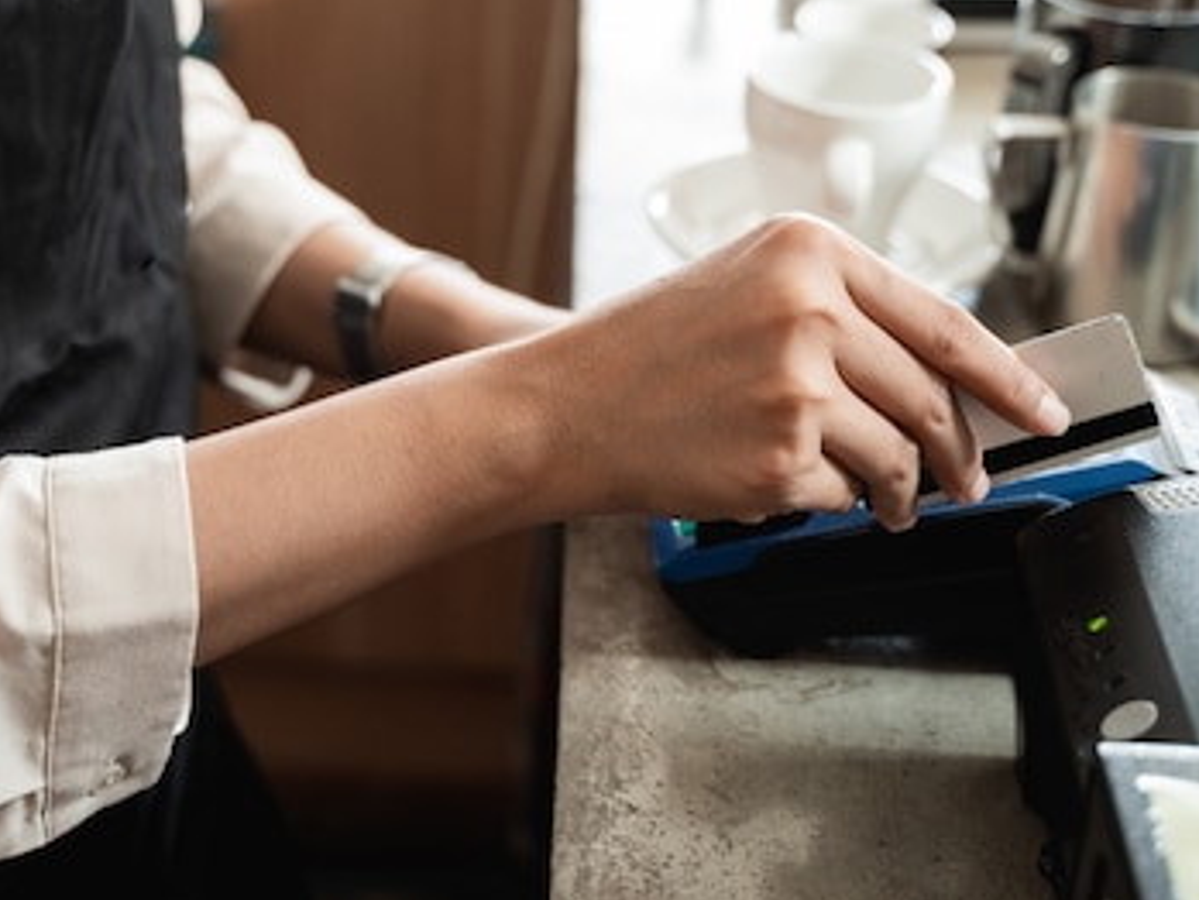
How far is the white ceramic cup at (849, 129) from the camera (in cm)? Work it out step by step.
Opposite edges: (875, 38), (877, 251)
Actual size ~ 10.1 cm
Size in the image = sqrt((877 - 875)**2 + (251 - 38)**2) = 213 px
Focal length ~ 2160 px
Distance = focal length * actual size / size in the image = 2160 * 10.1 / 213 = 102.4 cm
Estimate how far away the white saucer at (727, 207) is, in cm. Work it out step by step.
Opposite edges: (648, 194), (999, 243)
Actual size ~ 18.4 cm
Size in the image = sqrt((999 - 648)**2 + (243 - 194)**2) = 354 px
Distance = focal length * actual size / size in the image = 2160 * 18.4 / 354 = 112.3 cm
